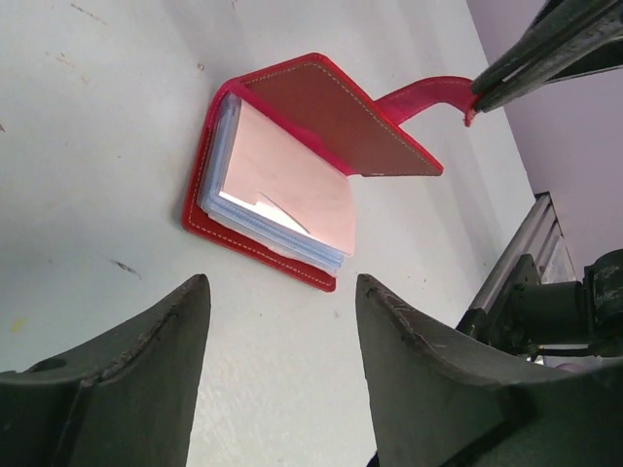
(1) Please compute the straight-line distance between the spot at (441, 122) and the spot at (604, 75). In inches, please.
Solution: 12.9
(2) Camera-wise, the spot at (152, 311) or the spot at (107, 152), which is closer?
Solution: spot at (152, 311)
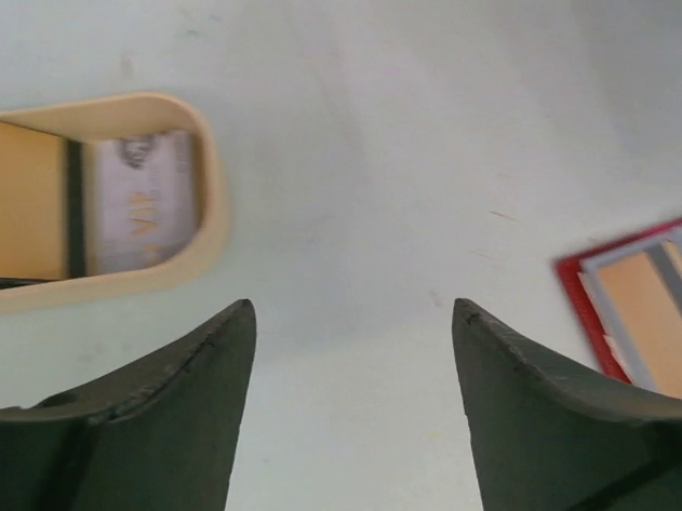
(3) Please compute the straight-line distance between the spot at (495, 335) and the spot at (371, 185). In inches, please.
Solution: 7.5
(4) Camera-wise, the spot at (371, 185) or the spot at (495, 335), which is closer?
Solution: spot at (495, 335)
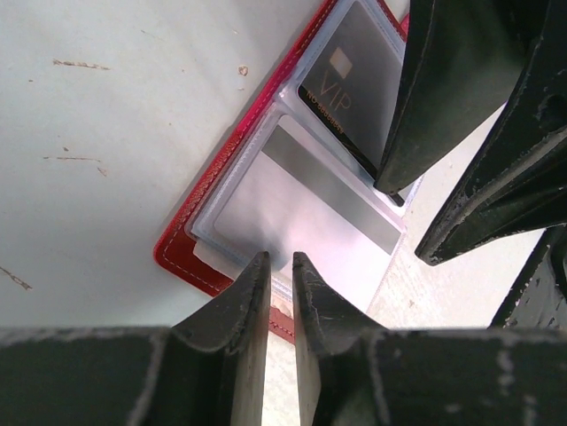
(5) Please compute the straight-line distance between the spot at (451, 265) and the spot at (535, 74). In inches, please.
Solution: 6.9
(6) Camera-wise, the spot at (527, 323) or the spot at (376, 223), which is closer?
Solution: spot at (376, 223)
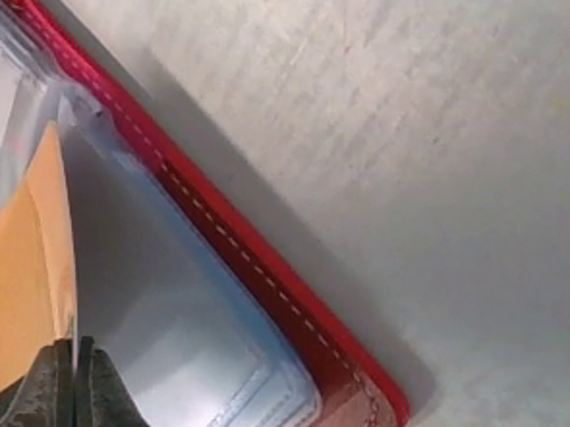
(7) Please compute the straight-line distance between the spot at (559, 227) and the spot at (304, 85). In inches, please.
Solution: 1.5
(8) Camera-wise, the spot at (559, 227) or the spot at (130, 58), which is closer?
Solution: spot at (559, 227)
